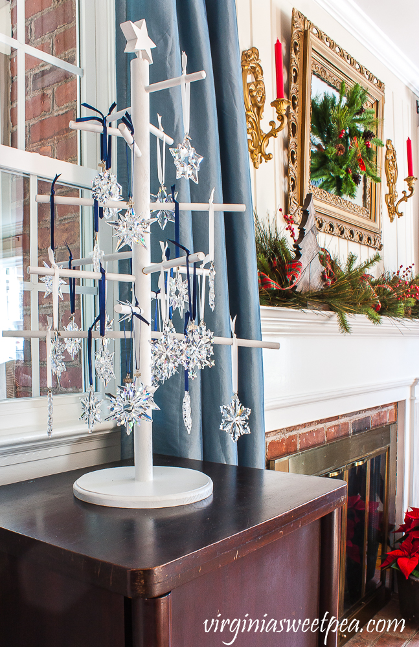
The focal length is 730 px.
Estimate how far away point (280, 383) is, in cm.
195.8
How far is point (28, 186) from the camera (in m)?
1.533
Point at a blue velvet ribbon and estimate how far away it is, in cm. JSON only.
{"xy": [52, 211], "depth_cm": 119.7}
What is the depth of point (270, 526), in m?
1.164
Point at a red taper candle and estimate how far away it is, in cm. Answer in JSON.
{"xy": [279, 70], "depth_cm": 204.4}
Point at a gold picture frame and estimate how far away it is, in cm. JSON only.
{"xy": [299, 134], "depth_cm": 235.8}
